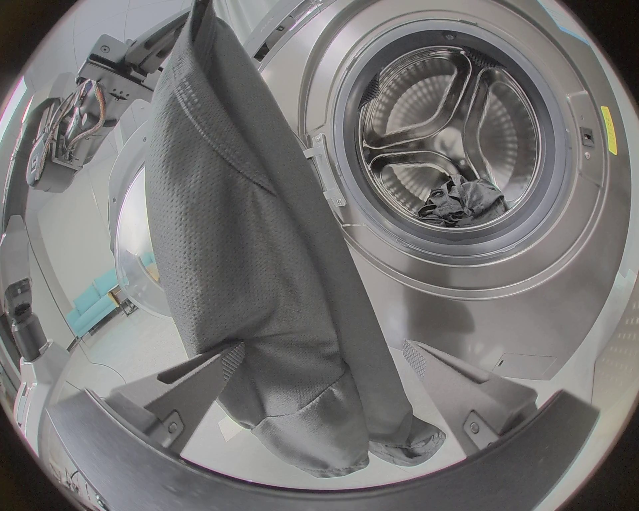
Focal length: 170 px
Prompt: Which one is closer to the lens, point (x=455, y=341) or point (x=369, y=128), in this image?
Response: point (x=455, y=341)

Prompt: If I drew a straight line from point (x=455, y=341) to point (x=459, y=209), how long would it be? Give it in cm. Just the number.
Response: 26.0

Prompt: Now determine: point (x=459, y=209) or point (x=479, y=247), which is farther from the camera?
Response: point (x=459, y=209)

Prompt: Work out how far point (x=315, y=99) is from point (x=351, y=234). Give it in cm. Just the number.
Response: 25.3

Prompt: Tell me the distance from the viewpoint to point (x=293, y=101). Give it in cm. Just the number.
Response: 24.3

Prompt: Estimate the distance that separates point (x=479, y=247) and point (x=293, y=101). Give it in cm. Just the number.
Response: 38.2

